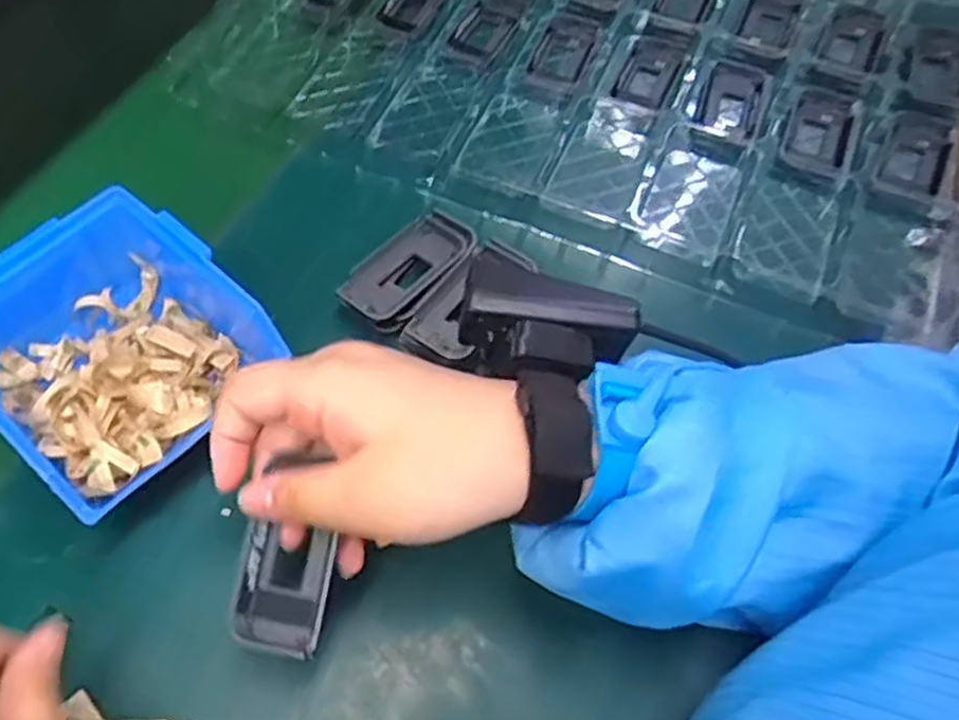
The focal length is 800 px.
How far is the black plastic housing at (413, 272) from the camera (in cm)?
45.4
